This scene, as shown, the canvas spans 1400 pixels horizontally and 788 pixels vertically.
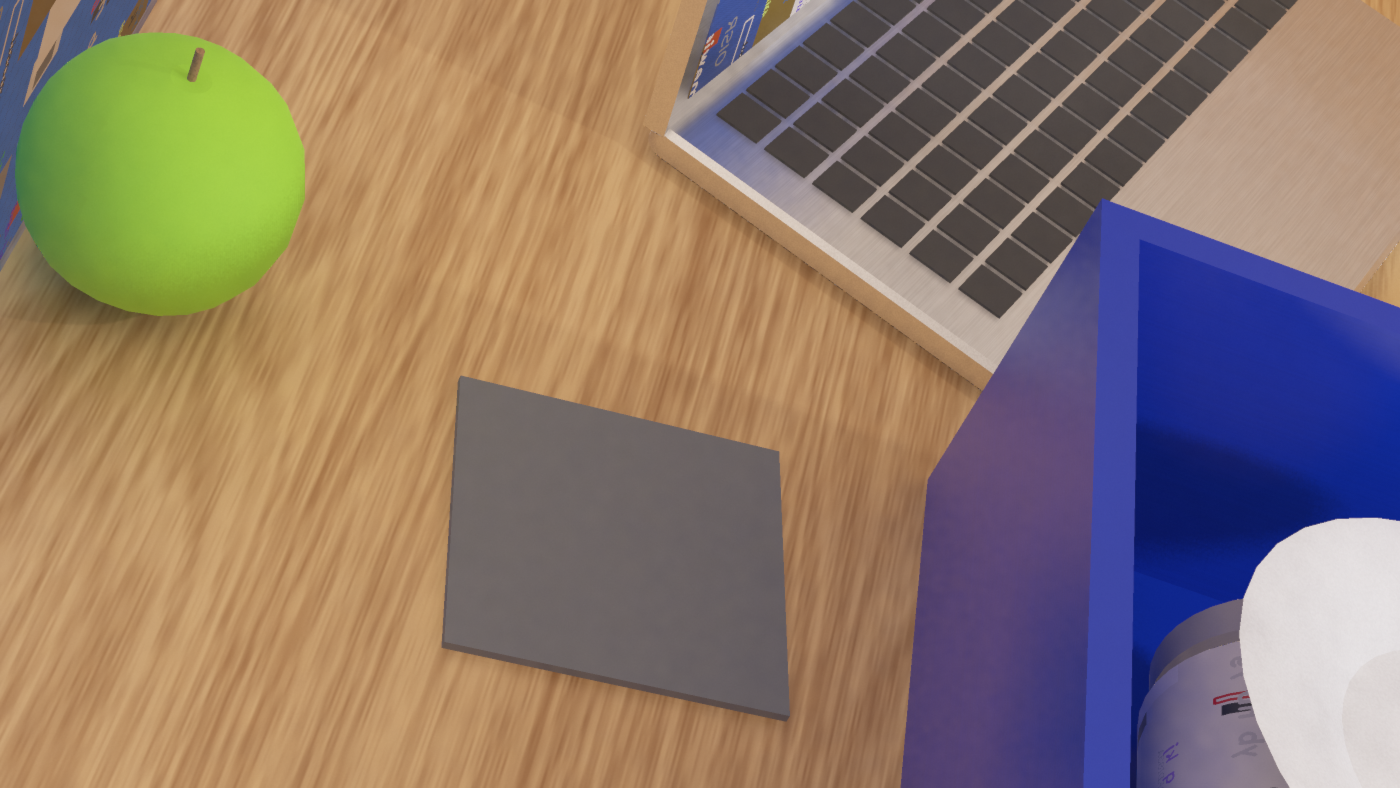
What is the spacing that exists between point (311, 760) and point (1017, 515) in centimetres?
19.3

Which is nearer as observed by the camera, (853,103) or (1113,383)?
(1113,383)

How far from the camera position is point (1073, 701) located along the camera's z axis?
0.689m

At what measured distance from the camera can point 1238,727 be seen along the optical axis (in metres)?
0.770

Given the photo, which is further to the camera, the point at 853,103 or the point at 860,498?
the point at 853,103

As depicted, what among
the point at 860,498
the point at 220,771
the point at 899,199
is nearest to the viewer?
the point at 220,771

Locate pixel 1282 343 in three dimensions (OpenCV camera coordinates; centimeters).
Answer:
(16.0, -1.4, 82.2)

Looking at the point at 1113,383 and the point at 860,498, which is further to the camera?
the point at 860,498

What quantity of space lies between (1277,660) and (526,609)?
19.7 centimetres

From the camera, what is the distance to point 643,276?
35.69 inches

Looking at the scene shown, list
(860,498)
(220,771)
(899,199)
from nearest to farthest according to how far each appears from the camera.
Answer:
(220,771), (860,498), (899,199)

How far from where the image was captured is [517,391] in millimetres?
851

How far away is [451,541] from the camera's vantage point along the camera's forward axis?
805 mm

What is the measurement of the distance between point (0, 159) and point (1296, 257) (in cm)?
60.7

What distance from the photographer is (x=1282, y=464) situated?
33.61 inches

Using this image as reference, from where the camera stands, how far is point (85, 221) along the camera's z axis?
77.9 centimetres

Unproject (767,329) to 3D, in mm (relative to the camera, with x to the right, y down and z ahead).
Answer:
(20, -20, 910)

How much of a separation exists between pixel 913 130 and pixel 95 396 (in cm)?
30.6

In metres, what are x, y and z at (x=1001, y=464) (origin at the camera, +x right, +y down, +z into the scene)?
(0.082, 0.019, 0.817)

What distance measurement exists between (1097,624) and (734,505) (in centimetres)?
17.5

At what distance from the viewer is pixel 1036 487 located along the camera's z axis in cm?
77.7

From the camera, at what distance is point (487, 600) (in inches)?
31.33

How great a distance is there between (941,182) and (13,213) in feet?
2.044
